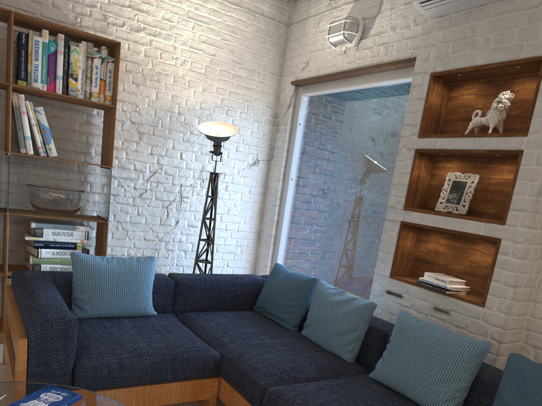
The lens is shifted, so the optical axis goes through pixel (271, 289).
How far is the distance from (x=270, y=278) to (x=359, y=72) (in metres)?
1.68

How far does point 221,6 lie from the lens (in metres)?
3.90

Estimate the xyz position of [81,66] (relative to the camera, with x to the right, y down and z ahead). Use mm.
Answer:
(-1310, -1539, 3195)

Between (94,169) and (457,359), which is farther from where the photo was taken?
(94,169)

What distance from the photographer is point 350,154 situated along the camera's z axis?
12.2ft

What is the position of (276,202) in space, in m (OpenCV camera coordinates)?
(0.05, -0.83, 4.42)

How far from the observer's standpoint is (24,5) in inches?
126

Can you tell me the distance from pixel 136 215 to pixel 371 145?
2029 millimetres

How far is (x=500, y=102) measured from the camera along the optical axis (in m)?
2.44

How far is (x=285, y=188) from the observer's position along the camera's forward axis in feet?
14.3

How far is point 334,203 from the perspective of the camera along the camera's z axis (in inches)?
152

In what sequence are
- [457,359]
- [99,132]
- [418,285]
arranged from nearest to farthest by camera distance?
1. [457,359]
2. [418,285]
3. [99,132]

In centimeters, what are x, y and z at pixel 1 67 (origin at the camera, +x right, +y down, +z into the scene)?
(-188, -154, 322)

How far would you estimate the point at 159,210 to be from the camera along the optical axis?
160 inches

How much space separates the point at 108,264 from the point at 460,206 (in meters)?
2.12

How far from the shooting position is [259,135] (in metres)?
4.40

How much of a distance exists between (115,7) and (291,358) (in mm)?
2970

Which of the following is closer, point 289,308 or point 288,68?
point 289,308

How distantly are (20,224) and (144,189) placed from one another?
1.00 meters

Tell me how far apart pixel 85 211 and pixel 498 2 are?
3.13 meters

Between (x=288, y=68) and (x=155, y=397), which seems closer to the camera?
(x=155, y=397)

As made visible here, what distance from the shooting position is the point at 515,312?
7.75 ft

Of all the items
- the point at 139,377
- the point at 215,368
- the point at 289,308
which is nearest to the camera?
the point at 139,377
